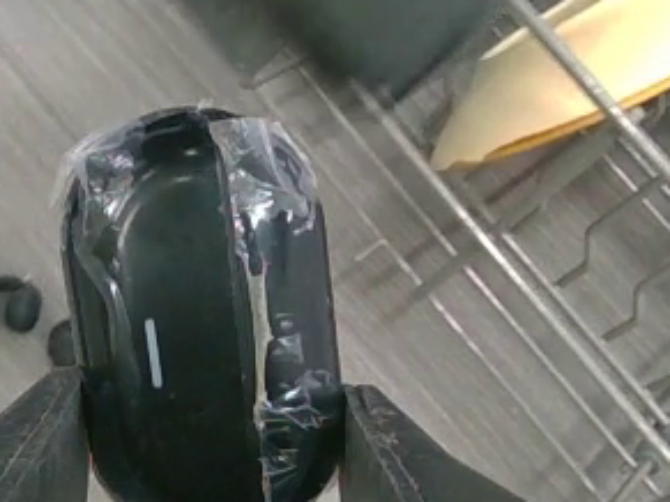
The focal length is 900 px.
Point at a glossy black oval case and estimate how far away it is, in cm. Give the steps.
Pixel: (192, 224)
Edge pixels: (77, 344), (333, 308)
Span in pixels = √((333 − 77)² + (344 − 308)²) = 259 px
Real span ≈ 3.7 cm
Depth = focal length × real span ÷ span in pixels = 900 × 3.7 ÷ 259 = 12.9 cm
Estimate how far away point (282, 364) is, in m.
0.13
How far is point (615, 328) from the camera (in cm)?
41.7
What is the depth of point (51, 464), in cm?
11.5
